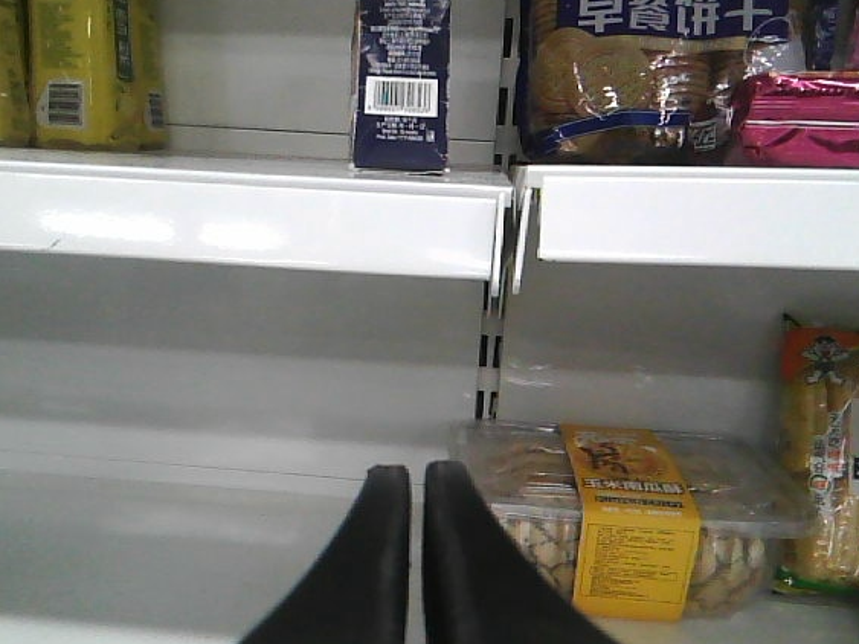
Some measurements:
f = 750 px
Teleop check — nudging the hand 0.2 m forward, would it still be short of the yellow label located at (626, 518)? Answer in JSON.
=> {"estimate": true}
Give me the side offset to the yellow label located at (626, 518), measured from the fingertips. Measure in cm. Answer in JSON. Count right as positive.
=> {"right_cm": 13.6}
